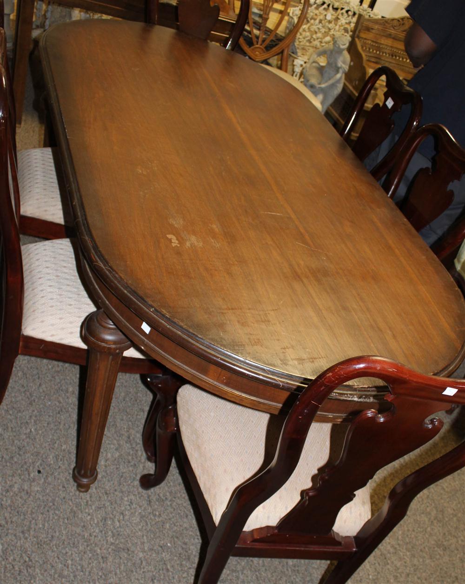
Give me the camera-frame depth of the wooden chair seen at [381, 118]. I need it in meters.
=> Somewhere near 3.189 m.
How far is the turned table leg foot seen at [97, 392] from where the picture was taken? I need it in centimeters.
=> That's 245.0 cm.
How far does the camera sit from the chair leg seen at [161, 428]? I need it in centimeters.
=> It's roughly 254.5 cm from the lens.
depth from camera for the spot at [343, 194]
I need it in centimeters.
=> Roughly 271.9 cm from the viewpoint.
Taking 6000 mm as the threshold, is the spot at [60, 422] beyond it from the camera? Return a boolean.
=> false
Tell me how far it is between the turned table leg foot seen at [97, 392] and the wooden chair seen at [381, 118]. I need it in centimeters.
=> That's roughly 150.7 cm.
